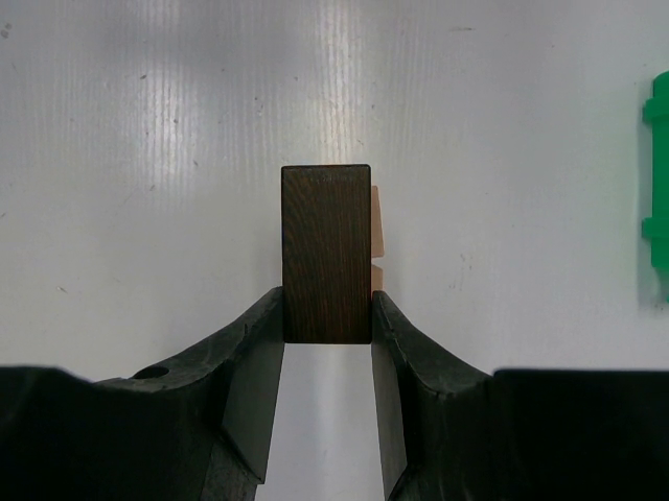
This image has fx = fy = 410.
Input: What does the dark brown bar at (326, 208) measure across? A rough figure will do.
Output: 1 in
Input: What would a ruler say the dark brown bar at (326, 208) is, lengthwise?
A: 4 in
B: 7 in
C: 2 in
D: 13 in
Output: C
